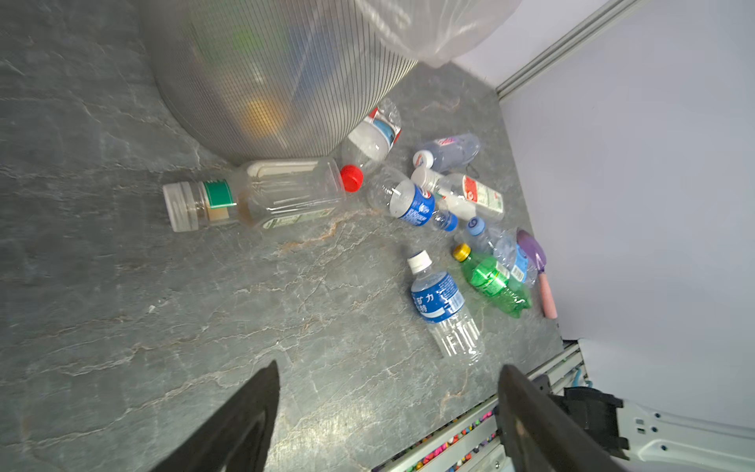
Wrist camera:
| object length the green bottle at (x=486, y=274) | 16 cm. |
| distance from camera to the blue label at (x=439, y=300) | 36 cm. |
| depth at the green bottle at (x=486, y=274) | 46 cm. |
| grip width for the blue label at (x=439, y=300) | 6 cm. |
